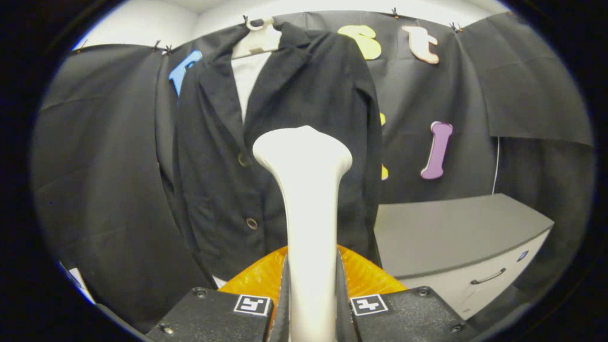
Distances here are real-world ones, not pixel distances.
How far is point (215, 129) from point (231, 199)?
15.2 cm
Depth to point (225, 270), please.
35.5 cm
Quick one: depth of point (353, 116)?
29.9 cm
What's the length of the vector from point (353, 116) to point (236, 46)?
32.3 cm
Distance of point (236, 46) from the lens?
32.8 cm
